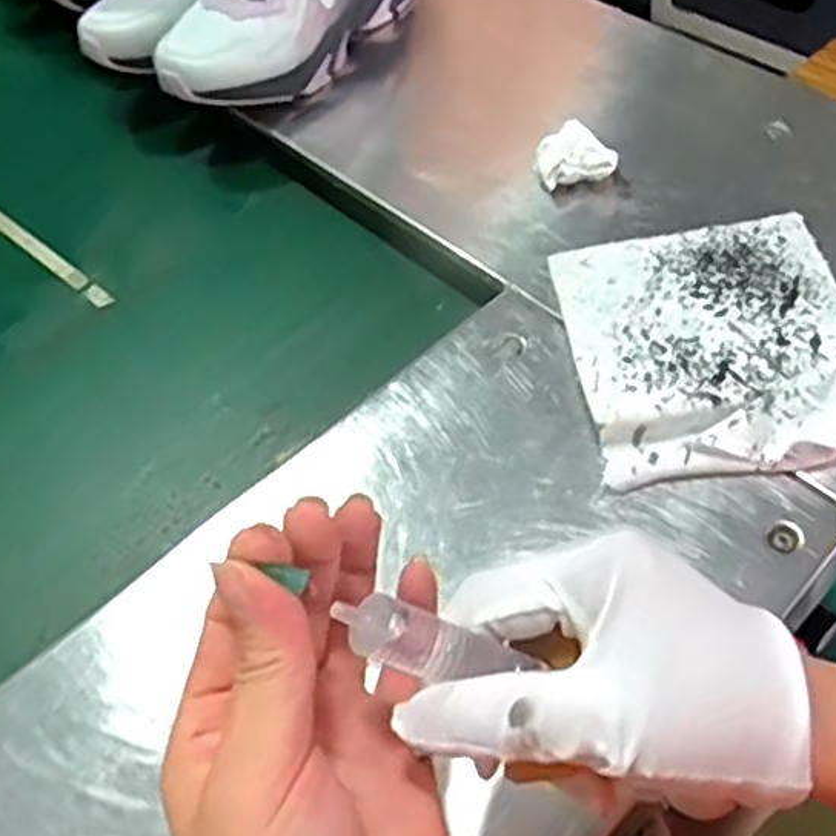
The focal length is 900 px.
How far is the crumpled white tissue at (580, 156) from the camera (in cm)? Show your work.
Edges: (535, 155), (618, 155)
True size: about 5.7 cm
Size in the image = 618 - 535 = 83 px
Depth = focal length * true size / size in the image = 900 * 5.7 / 83 = 61.8 cm
